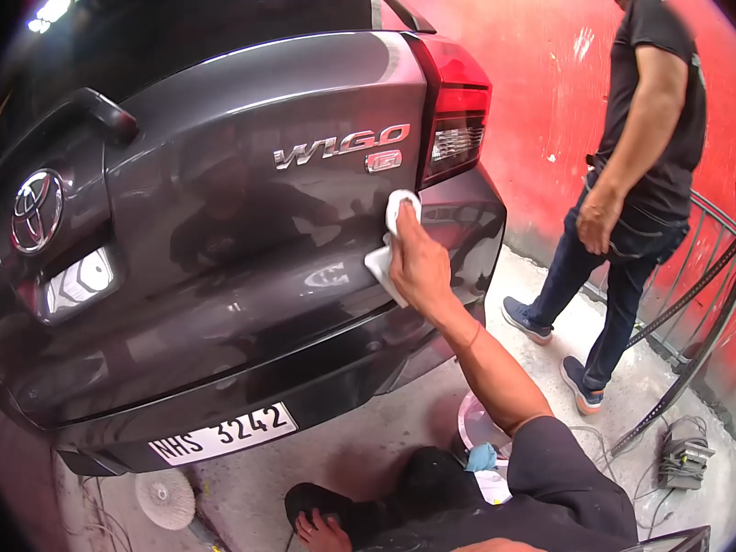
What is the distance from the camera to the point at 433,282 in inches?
14.03

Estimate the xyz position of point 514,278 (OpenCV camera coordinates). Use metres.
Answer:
(0.824, 0.012, 1.442)

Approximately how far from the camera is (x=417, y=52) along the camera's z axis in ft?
1.021

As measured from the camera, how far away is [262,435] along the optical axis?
0.553m

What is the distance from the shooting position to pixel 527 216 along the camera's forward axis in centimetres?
187.9

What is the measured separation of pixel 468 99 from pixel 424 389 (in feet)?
3.066

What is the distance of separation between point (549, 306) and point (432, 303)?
2.859ft

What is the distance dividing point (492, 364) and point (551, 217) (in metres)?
1.873

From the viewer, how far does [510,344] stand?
111.4 cm

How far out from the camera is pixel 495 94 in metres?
1.669

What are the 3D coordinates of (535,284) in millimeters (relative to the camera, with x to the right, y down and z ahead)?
(1006, 44, 1484)

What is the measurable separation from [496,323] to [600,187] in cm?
95.2

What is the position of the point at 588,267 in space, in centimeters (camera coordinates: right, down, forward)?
(74.4, -3.5, 74.3)

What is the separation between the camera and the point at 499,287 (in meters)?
1.340

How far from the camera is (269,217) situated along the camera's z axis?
0.623 meters

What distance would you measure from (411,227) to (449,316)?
0.130 m

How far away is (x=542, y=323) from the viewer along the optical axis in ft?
3.400

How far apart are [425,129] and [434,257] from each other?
18.5cm
